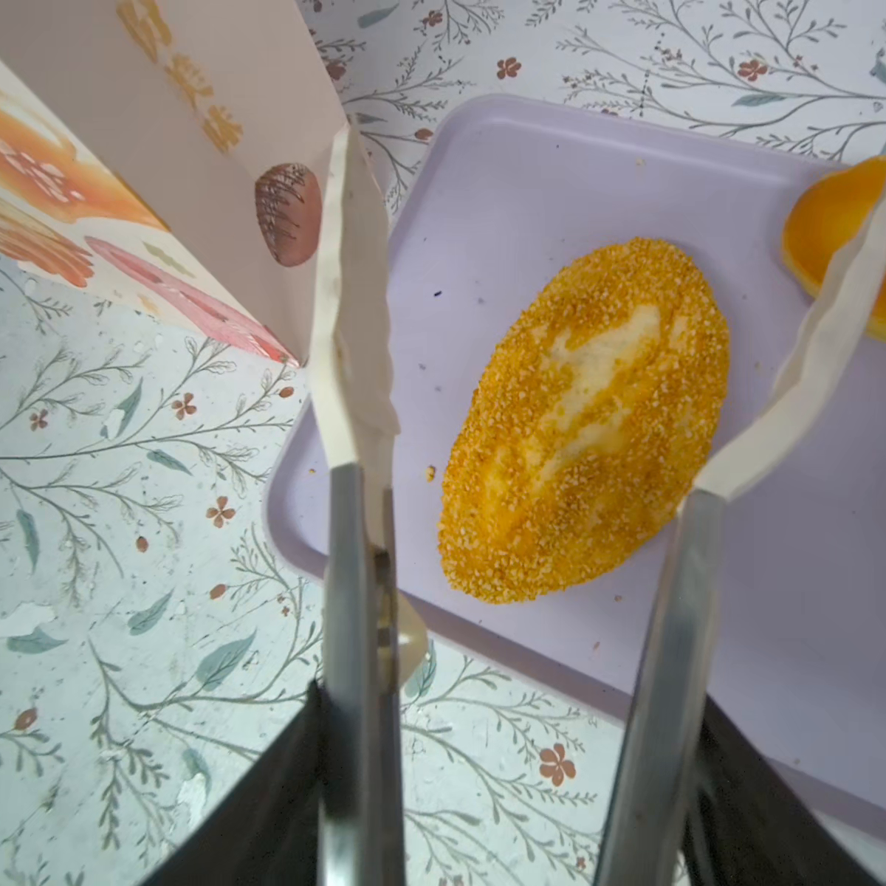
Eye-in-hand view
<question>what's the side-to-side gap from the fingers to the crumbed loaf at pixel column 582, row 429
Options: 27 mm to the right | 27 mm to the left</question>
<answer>27 mm to the right</answer>
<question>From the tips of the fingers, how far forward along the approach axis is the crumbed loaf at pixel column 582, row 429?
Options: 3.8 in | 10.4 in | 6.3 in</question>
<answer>3.8 in</answer>
